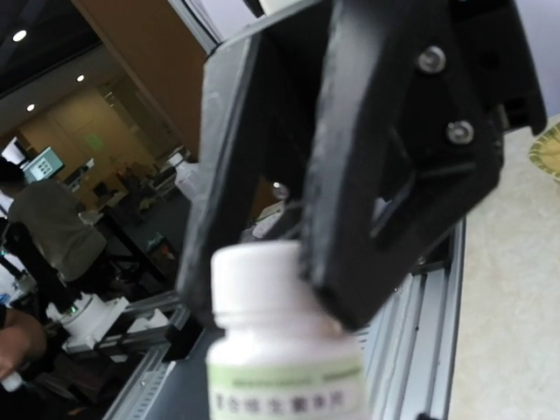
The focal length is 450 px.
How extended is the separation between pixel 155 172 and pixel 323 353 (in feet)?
15.249

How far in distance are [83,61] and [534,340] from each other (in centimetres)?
482.2

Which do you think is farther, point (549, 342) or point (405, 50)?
point (549, 342)

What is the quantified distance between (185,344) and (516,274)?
530mm

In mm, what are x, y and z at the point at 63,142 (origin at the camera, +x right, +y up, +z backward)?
(-2094, 672, -4134)

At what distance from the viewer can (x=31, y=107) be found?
4034 mm

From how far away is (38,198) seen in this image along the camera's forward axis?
2.615m

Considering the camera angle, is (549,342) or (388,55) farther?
(549,342)

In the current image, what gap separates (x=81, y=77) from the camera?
4273mm

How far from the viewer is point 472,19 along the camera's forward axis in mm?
103

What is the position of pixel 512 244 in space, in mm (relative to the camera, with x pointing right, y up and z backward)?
(261, -38, -457)

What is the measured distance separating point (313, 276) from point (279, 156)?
0.230 ft

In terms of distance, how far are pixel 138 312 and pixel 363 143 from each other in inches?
38.28

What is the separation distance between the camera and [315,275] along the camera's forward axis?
0.068 meters

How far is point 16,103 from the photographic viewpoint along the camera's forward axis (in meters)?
3.973

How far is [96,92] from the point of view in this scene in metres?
4.318

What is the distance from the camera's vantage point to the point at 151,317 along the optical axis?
902mm

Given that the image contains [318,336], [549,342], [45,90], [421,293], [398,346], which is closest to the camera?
[318,336]

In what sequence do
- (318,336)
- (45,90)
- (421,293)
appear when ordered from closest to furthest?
(318,336) → (421,293) → (45,90)

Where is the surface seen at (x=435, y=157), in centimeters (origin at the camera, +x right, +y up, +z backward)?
(4.2, 1.4, -11.4)

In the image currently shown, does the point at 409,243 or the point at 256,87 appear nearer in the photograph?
the point at 409,243

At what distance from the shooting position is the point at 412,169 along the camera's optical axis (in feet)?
0.390

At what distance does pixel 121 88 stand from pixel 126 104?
0.583 ft
